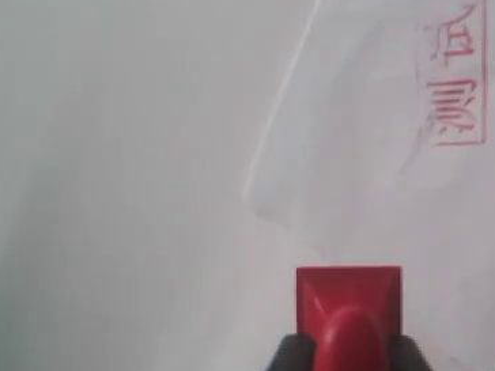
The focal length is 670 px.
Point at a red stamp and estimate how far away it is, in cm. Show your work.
Pixel: (452, 40)
Edges: (416, 68), (486, 68)
Size in pixels = 486 - 416 = 70 px
True size ≈ 2.0 cm
Distance = focal length · true size / size in pixels = 670 · 2.0 / 70 = 19.1 cm
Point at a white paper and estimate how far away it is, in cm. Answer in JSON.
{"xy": [475, 87], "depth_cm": 17.7}
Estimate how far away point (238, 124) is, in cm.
22.1
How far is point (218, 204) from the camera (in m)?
0.227
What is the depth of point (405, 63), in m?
0.188
